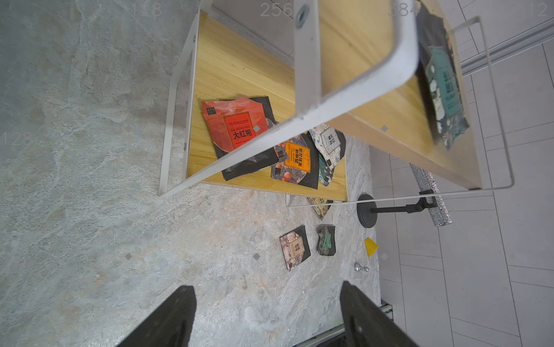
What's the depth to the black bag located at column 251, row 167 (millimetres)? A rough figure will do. 239
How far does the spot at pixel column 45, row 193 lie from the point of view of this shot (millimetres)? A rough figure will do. 247
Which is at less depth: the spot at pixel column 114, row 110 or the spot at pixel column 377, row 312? spot at pixel column 377, row 312
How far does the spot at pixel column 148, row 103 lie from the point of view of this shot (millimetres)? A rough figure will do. 330
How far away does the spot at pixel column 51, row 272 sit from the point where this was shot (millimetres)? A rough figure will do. 241
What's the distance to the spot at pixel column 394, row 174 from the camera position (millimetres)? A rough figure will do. 734
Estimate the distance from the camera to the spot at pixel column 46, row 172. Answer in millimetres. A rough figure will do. 250
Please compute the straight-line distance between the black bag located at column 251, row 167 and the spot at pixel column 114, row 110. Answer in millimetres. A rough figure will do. 244
